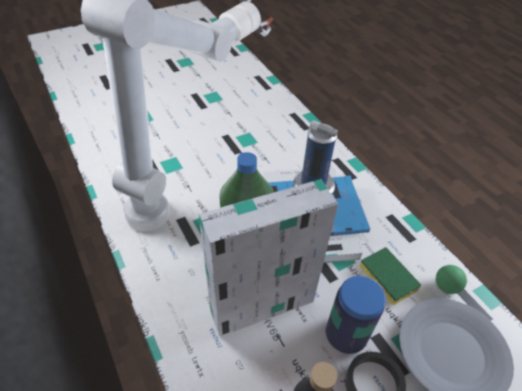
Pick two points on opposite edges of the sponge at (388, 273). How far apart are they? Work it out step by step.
Actual size ~ 10.5 cm
Edges: (372, 254), (408, 296)
Apparent size = sqrt((408 - 372)**2 + (296 - 254)**2) = 55 px
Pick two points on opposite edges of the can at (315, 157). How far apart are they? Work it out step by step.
Actual size ~ 5.2 cm
Edges: (304, 155), (331, 161)
Apparent size = sqrt((331 - 304)**2 + (161 - 155)**2) = 28 px
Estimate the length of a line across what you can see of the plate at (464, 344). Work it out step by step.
Actual size ~ 18.9 cm
Edges: (400, 344), (507, 344)
Apparent size = 507 - 400 = 107 px
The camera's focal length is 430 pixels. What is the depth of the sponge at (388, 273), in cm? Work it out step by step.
Depth = focal length * actual size / apparent size = 430 * 10.5 / 55 = 82.1 cm
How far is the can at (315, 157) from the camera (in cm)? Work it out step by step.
Depth = focal length * actual size / apparent size = 430 * 5.2 / 28 = 79.9 cm
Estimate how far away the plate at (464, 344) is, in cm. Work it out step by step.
Depth = focal length * actual size / apparent size = 430 * 18.9 / 107 = 76.0 cm
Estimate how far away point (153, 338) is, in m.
0.77
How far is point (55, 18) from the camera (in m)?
2.90
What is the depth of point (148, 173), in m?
0.84
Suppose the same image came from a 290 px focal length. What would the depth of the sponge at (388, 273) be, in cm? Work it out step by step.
Depth = focal length * actual size / apparent size = 290 * 10.5 / 55 = 55.4 cm
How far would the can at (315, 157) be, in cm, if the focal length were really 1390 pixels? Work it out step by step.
Depth = focal length * actual size / apparent size = 1390 * 5.2 / 28 = 258.1 cm
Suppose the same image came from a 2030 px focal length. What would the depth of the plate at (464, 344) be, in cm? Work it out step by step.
Depth = focal length * actual size / apparent size = 2030 * 18.9 / 107 = 358.6 cm
